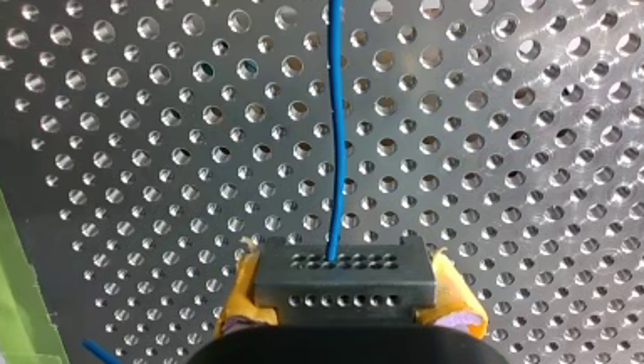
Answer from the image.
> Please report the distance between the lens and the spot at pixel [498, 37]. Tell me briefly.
Around 21.2 cm.
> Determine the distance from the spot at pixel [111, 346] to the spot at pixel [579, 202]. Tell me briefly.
~28.3 cm
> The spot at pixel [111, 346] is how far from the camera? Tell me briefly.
About 31.6 cm.
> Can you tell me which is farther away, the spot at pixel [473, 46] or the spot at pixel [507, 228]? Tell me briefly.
The spot at pixel [507, 228], by depth.
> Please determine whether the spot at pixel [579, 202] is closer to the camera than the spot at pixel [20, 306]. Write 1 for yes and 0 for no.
1
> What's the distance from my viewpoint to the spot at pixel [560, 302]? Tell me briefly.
Maybe 27.2 cm.
